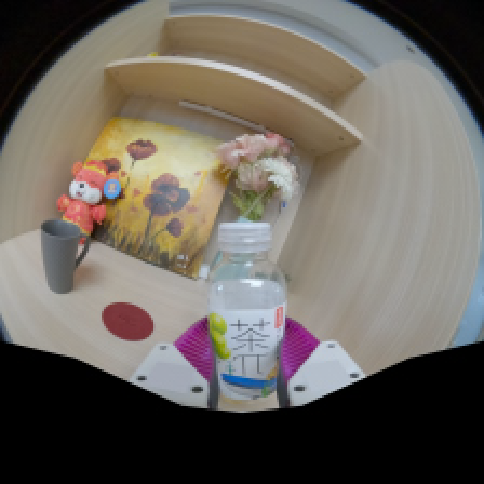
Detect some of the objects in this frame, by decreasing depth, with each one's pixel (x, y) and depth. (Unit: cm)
1. yellow flower painting: [171, 180], 47.5 cm
2. pink flower bouquet: [260, 165], 39.8 cm
3. dark red round coaster: [124, 320], 23.0 cm

